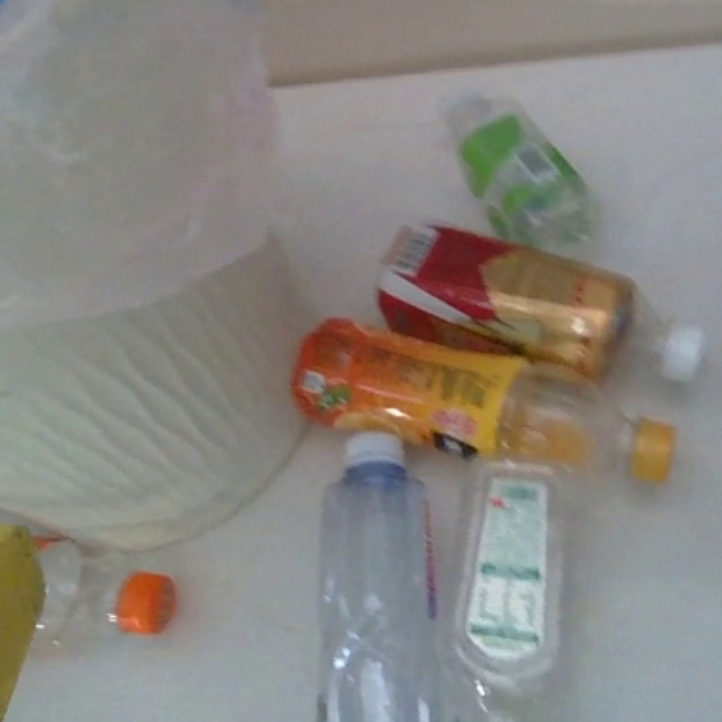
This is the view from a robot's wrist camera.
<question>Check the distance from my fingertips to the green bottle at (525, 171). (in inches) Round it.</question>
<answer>16 in.</answer>
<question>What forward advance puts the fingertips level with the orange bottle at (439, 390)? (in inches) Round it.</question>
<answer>About 10 in, forward only.</answer>
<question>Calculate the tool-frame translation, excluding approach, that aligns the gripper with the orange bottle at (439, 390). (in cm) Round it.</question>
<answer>Move 2 cm right and 15 cm down.</answer>
